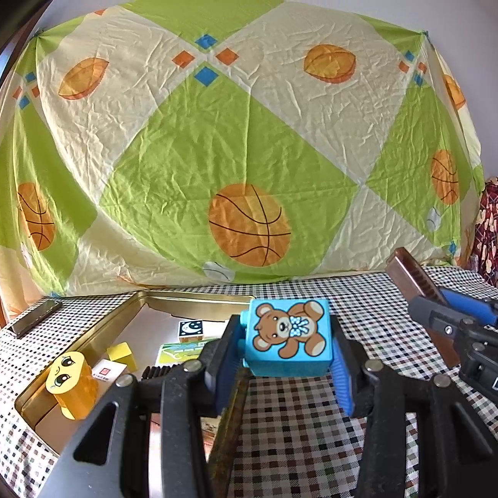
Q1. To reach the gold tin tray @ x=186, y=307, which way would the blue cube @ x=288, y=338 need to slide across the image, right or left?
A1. Left

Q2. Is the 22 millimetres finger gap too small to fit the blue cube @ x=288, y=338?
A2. Yes

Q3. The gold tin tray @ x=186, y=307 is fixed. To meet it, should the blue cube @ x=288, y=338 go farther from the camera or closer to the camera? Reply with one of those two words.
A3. Farther

